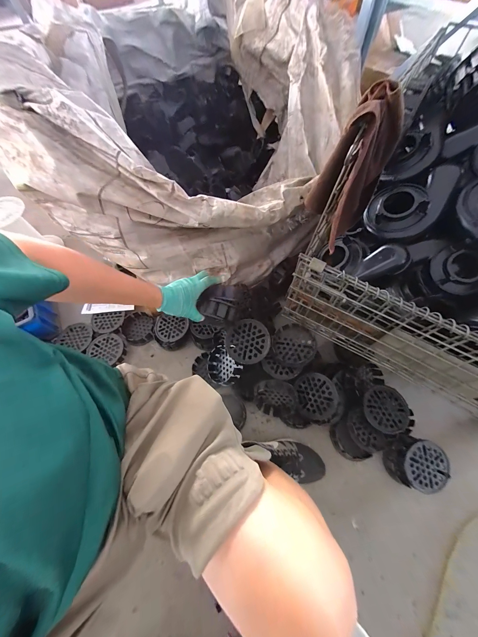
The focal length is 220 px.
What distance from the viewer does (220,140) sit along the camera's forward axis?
1.167 metres

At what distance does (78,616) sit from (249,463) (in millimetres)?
294

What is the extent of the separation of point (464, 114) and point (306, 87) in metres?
0.453

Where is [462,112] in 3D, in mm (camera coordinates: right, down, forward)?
(508, -470, 510)

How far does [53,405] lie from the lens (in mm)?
213

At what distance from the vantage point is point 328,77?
688 mm

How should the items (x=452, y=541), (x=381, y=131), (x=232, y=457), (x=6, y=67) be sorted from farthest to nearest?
(x=452, y=541)
(x=6, y=67)
(x=381, y=131)
(x=232, y=457)

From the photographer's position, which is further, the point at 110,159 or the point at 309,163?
the point at 309,163

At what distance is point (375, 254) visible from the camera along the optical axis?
1.716 feet

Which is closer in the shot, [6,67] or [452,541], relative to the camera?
[6,67]

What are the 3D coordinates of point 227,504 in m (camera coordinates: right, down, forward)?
(-0.014, 0.219, 0.264)

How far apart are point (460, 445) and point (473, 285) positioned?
55.0cm

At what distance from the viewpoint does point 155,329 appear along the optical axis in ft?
2.818

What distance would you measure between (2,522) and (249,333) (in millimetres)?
572

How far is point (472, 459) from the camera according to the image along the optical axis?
2.279 feet

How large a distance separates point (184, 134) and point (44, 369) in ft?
4.561

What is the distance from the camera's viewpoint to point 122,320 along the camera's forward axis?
0.894m

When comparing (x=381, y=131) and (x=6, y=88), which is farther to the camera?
(x=6, y=88)

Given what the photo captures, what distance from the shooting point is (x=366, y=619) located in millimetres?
518

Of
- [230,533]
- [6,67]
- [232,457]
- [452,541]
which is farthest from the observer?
[452,541]

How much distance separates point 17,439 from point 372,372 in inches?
33.46

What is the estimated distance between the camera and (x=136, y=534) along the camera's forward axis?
1.098 ft

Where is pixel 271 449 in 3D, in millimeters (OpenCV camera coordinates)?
(93, 373, 638)
